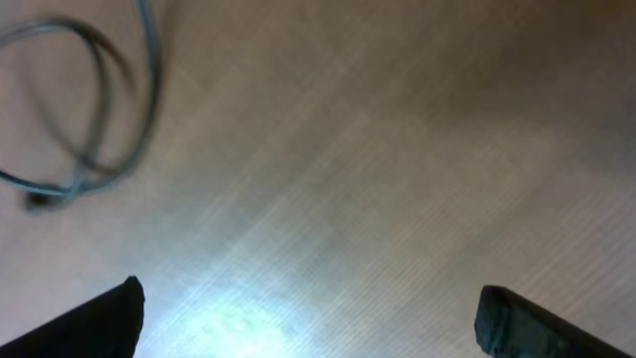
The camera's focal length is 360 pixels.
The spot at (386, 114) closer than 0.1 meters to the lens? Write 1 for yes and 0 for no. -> 0
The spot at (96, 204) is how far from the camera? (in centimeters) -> Around 23.5 centimeters.
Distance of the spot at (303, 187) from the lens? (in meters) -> Around 0.185 meters.
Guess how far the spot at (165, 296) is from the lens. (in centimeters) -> Around 22.2 centimeters.
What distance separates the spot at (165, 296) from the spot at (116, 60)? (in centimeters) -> Around 15.2 centimeters.
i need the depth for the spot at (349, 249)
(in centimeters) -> Around 18.0 centimeters.
